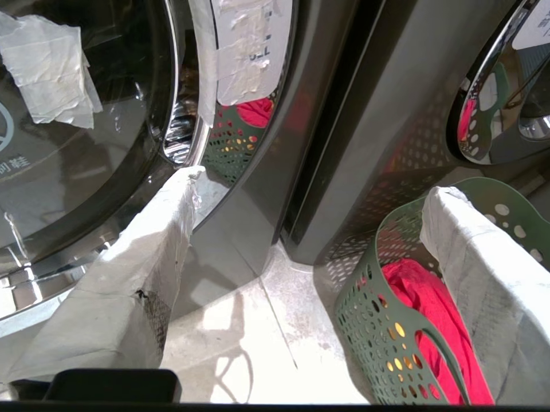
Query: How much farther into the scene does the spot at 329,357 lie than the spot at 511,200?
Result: 6.1 inches
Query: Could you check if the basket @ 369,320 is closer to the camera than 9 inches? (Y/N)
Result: N
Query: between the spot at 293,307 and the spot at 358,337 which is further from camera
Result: the spot at 293,307
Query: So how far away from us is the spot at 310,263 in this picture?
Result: 29.7 inches
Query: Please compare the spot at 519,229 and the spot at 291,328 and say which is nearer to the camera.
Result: the spot at 519,229
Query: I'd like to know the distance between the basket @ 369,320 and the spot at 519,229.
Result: 10.0 inches
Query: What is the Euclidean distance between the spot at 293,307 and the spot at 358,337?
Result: 5.9 inches
